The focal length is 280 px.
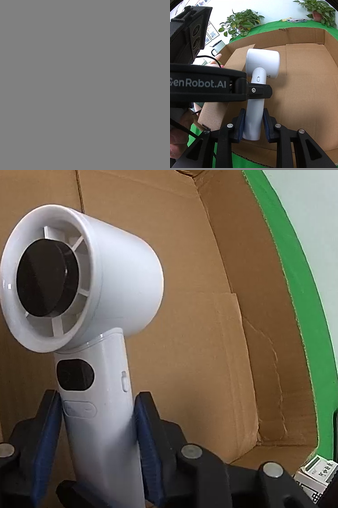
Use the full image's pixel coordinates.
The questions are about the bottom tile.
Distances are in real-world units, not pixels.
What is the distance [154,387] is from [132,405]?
0.331 feet

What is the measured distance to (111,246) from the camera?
0.089 m

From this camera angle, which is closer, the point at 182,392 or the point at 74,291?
the point at 74,291

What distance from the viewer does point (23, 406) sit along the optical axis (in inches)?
5.57

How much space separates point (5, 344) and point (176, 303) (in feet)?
0.492

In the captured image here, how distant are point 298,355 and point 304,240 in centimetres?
49.9

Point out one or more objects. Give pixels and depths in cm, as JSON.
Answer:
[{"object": "white handheld fan", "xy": [81, 284], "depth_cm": 8.6}]

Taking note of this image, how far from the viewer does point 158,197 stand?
271 millimetres

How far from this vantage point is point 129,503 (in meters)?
0.104

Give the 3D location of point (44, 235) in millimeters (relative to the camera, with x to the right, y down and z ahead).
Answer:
(-46, -40, 92)

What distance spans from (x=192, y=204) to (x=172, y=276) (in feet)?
0.401

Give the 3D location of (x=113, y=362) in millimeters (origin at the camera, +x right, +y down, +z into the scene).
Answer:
(-20, 9, 101)

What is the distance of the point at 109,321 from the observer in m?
0.096

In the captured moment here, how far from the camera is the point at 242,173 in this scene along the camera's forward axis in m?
0.273

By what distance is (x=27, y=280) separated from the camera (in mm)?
89

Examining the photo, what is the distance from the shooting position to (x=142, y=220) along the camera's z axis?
0.245 meters

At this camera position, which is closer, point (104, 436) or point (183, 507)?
point (183, 507)

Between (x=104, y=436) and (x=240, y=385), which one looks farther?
(x=240, y=385)
